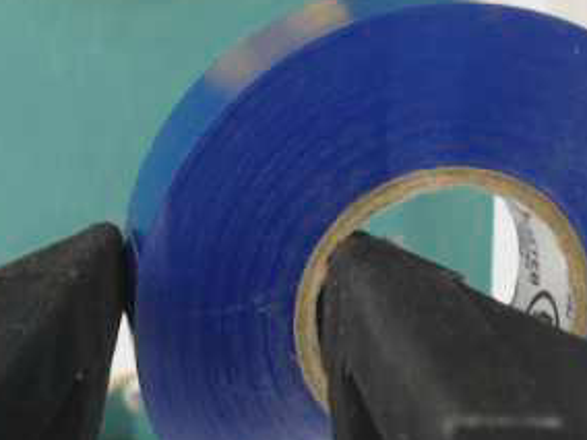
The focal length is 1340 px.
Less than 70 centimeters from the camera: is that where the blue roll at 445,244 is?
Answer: yes
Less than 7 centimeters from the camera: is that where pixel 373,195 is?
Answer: no
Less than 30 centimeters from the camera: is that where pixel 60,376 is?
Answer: yes
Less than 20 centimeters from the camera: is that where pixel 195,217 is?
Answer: yes
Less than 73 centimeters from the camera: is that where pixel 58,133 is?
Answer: yes
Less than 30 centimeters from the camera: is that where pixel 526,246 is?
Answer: yes
